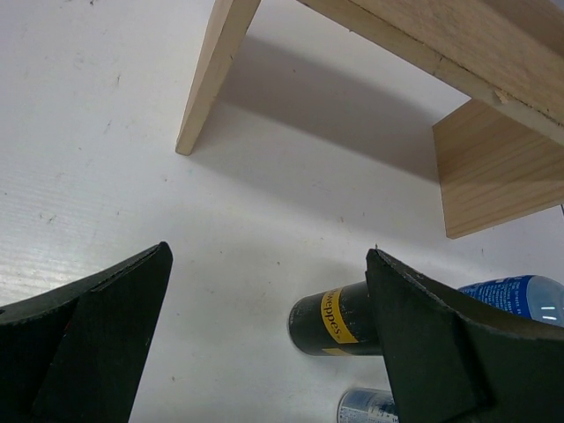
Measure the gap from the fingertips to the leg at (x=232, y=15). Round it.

Distance is 15 cm.

